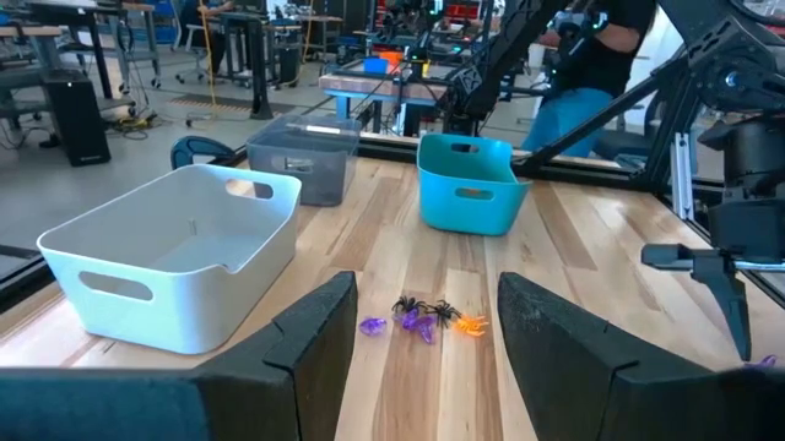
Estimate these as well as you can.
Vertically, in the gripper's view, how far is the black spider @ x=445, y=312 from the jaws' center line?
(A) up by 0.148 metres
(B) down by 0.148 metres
(B)
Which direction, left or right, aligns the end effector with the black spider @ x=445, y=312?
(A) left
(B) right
(B)
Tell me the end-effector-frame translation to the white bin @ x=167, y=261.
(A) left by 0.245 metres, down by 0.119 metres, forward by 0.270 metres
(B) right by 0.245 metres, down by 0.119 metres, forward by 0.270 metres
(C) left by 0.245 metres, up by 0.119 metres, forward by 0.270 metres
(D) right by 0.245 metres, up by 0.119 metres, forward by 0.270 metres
(A)
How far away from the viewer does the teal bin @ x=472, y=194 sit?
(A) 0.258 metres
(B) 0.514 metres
(B)
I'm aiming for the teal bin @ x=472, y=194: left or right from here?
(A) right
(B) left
(A)
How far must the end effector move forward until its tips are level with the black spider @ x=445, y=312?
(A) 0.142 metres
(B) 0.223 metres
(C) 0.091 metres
(B)
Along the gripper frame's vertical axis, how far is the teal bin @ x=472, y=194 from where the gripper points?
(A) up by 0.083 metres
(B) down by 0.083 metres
(B)
